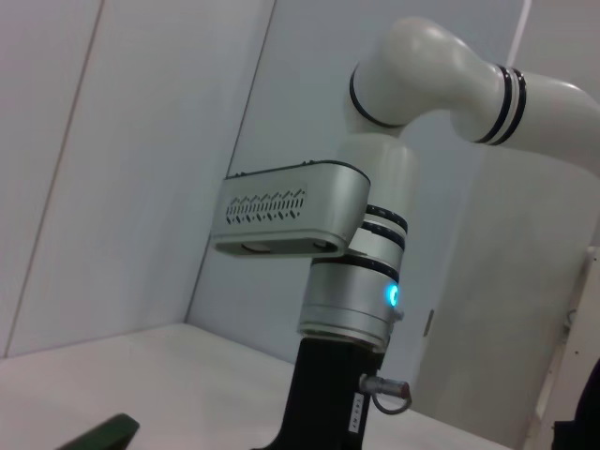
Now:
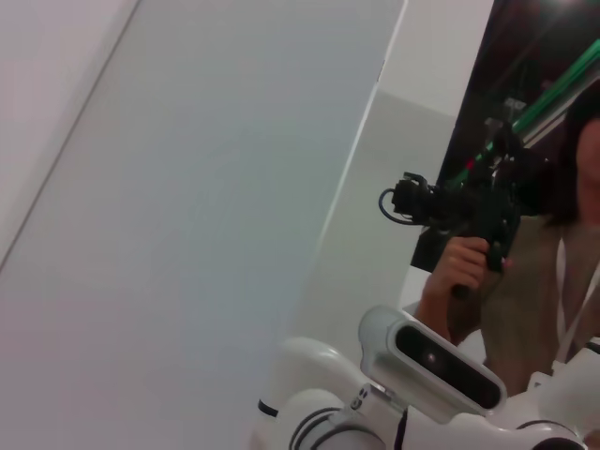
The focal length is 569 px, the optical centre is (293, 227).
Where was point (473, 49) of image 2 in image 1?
out of view
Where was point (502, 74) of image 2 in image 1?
out of view
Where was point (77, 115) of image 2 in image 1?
[272, 14]
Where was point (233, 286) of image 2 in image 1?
[421, 144]
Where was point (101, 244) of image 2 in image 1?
[306, 122]
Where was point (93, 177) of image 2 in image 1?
[292, 66]
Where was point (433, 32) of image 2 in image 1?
out of view
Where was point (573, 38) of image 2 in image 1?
out of view
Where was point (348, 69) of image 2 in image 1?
out of view
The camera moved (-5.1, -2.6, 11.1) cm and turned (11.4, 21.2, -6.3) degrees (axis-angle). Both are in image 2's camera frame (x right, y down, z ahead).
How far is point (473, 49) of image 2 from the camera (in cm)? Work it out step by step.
Match in image 1: out of view, so can't triangulate
Depth ≈ 189.5 cm
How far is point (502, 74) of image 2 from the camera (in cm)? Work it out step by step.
Match in image 1: out of view, so can't triangulate
Depth ≈ 340.2 cm
